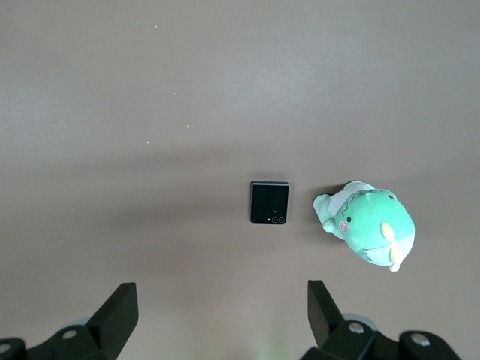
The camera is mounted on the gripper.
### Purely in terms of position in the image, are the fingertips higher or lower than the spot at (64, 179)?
Lower.

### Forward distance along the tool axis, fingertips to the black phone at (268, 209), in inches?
About 15.6 inches.

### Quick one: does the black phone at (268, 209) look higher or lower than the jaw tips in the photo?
Higher.

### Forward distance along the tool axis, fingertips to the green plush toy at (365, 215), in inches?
About 9.2 inches.

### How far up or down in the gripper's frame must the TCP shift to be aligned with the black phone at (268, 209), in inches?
Down by 1.6 inches.

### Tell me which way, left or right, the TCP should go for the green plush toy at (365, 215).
Right.

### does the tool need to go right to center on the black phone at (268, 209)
Yes.

